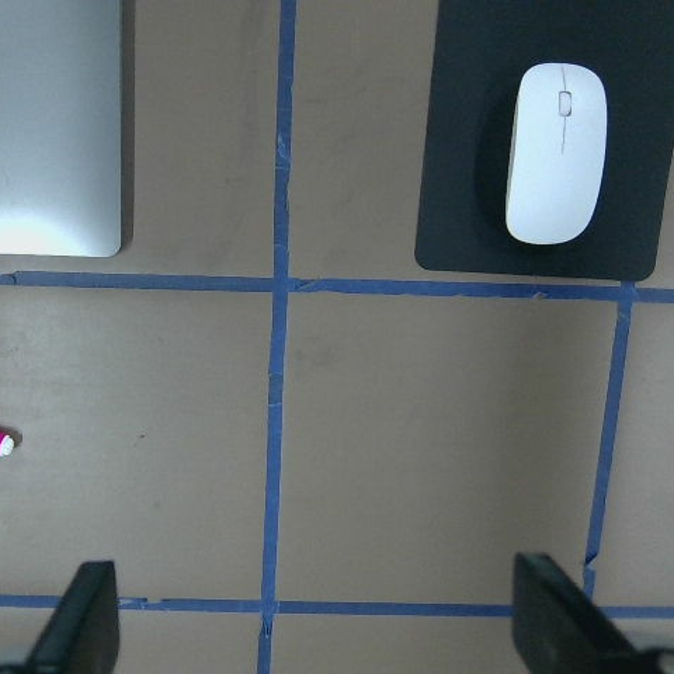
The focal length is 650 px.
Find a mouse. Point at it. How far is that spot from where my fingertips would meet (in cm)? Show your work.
Where the fingertips would meet: pixel (310, 572), depth ≈ 16.0 cm
Mouse: pixel (558, 150), depth ≈ 40.7 cm
Ahead = object depth − fingertip depth = 40.7 − 16.0 = 24.7 cm
Right of the fingertips ≈ 17.3 cm
Down from the fingertips ≈ -17.4 cm
Distance = √(ahead² + right² + down²) = √(24.7² + 17.3² + (-17.4)²) = 34.8 cm
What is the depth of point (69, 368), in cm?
45.1
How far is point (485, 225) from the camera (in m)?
0.44
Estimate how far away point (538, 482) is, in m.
0.47
